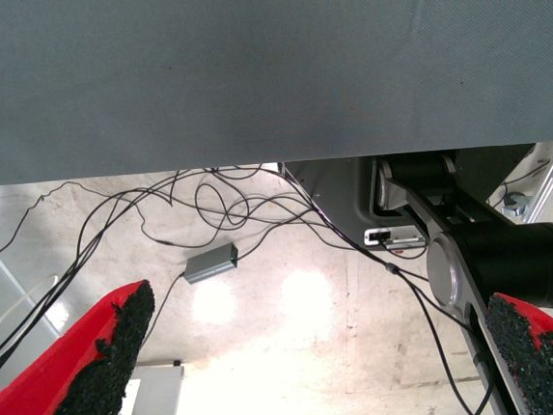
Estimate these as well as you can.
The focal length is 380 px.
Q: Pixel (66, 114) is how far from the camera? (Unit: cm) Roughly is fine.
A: 21
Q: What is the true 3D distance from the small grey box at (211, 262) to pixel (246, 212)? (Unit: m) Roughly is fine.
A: 0.24
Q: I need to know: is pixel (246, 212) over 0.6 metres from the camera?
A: yes
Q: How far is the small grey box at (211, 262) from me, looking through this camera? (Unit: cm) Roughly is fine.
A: 141
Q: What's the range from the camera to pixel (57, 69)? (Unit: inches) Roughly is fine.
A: 8
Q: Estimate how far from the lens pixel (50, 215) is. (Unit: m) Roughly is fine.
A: 1.36
